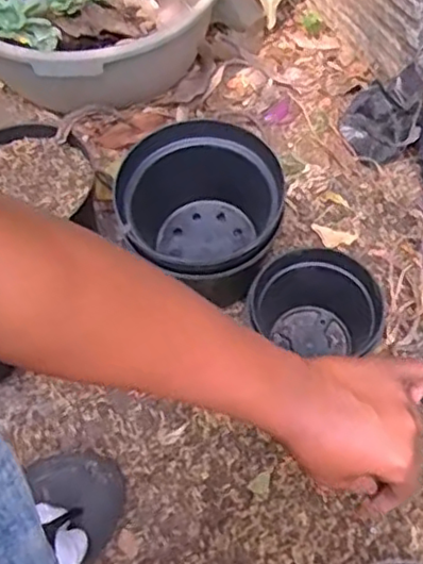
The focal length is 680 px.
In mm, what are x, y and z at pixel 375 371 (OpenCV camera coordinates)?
(117, 62, 490)

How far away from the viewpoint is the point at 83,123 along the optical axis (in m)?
0.925

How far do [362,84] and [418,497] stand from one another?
584 mm

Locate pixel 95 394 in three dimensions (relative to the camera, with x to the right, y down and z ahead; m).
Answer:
(-0.126, 0.120, 0.771)

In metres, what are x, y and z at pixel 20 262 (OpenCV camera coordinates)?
(-0.081, -0.009, 0.295)

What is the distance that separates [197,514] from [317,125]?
541 millimetres

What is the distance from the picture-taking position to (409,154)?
0.892 meters

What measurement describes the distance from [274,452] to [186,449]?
0.092m

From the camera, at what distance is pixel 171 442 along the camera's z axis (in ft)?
2.422

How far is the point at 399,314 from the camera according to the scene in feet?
2.576

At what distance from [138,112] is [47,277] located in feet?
2.209

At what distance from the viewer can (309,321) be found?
794 mm

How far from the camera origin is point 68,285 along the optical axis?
12.43 inches

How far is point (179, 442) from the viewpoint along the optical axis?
738mm

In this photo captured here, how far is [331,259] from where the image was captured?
2.377ft

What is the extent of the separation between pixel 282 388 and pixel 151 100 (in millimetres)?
631

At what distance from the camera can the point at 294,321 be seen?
2.605ft
